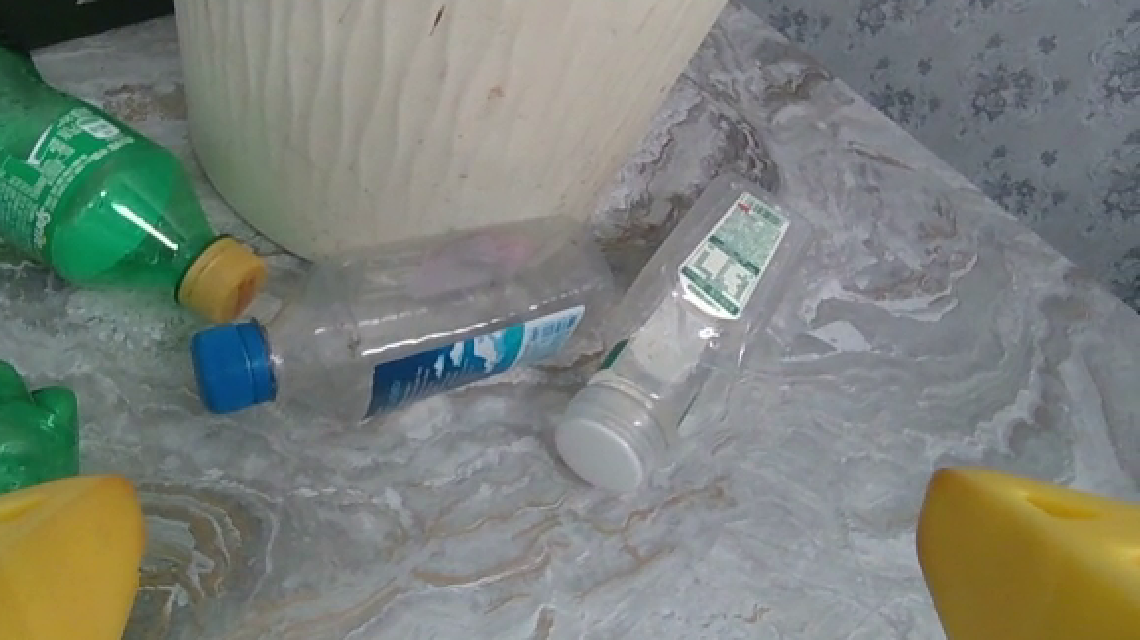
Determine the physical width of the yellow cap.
2.6 centimetres
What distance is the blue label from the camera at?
29.0 centimetres
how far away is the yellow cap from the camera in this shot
28.5 centimetres
